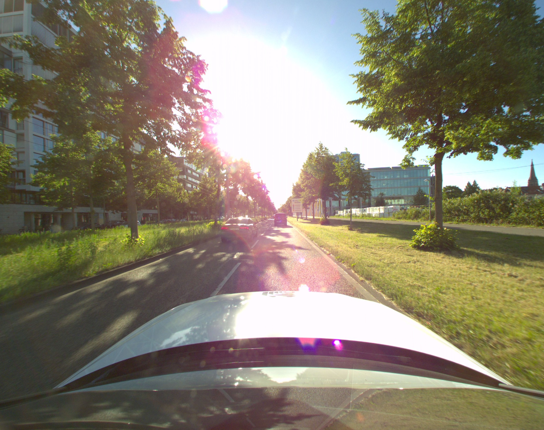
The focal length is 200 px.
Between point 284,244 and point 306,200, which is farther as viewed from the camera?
point 306,200

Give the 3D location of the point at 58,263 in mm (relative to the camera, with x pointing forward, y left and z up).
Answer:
(5098, 5455, -1237)

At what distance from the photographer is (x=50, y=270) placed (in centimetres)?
460

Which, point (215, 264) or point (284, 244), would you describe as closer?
point (215, 264)

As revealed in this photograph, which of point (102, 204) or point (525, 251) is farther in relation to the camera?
point (102, 204)

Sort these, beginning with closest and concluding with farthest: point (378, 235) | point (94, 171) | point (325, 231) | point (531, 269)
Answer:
point (531, 269)
point (378, 235)
point (325, 231)
point (94, 171)

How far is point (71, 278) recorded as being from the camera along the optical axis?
4431 mm

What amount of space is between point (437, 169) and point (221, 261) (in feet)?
28.9

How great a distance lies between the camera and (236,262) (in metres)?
6.48

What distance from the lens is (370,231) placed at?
603 inches

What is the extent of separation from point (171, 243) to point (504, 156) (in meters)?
13.1

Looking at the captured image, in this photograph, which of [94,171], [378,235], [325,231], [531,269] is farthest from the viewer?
[94,171]

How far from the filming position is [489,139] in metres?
5.19

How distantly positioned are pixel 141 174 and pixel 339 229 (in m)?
25.7

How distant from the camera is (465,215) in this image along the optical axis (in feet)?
59.0

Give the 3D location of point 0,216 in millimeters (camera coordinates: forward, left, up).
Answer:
(30513, 41204, -389)

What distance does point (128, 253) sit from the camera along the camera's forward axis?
6507 millimetres

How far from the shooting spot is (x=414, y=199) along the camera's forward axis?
49692mm

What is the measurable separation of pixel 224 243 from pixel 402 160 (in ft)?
32.0

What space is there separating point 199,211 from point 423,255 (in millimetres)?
69425

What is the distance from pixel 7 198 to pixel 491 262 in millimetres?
38128

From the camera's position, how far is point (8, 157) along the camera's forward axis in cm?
1984

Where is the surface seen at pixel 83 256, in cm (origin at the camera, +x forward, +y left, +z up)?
(533, 504, -110)
